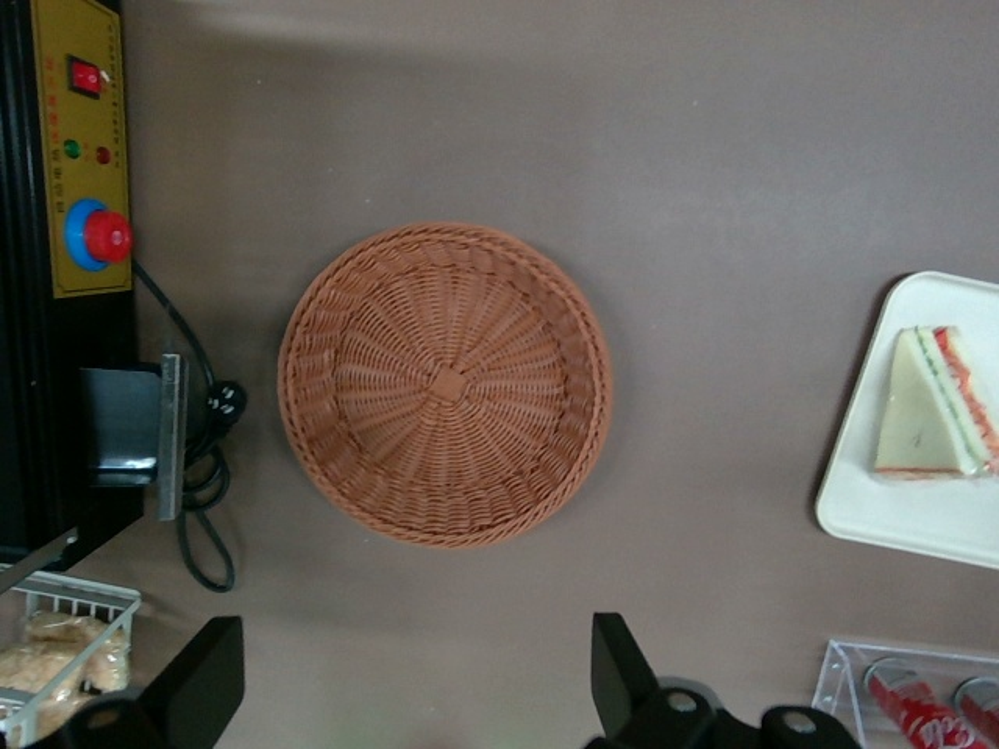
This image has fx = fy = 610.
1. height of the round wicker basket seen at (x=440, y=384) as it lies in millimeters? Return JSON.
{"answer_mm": 55}
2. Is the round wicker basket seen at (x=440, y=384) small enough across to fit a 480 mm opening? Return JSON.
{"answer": true}
